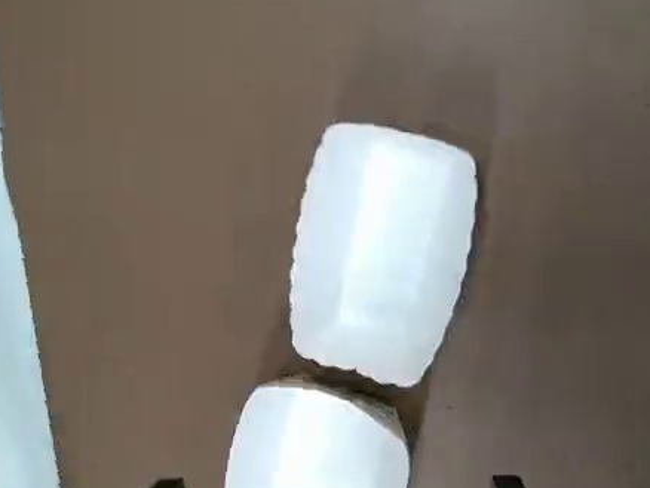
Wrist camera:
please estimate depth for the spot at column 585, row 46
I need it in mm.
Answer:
269 mm.
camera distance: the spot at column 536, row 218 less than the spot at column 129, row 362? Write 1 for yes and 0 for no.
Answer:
1
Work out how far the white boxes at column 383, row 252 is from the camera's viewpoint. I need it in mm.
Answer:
283 mm.
